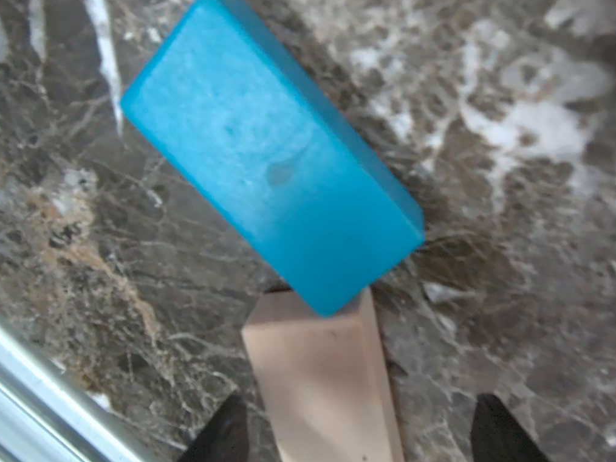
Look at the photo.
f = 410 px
<question>Looking at the image, how far left or right of the fingertips is the blue end block at x=222, y=101? I need it in inches.</question>
<answer>left by 1 in</answer>
<question>How far above or below the gripper's pointing line is the blue end block at x=222, y=101 in the wrist camera image? I need it in inches.</question>
<answer>up by 3 in</answer>
<question>Homework: given the wrist camera view, must the robot's hand move up or down to point directly at the tan block at x=319, y=364?</question>
<answer>up</answer>
<question>Compute the depth of the blue end block at x=222, y=101 in camera coordinates. I need it in inches.</question>
<answer>3 in</answer>
